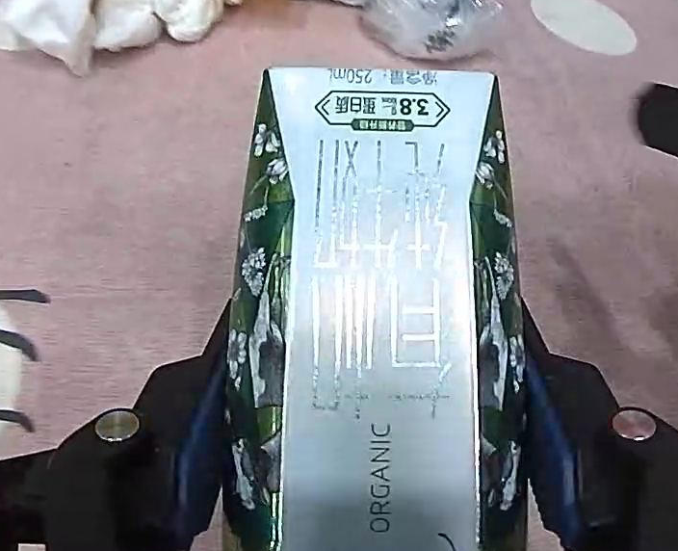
The Euclidean distance from the surface at column 164, row 523 to the surface at column 595, row 209 measures 0.210 m.
The estimated depth of the surface at column 595, row 209 from the camera is 0.227 m.
Measured from the camera, the surface at column 421, row 337 is 0.089 m away.
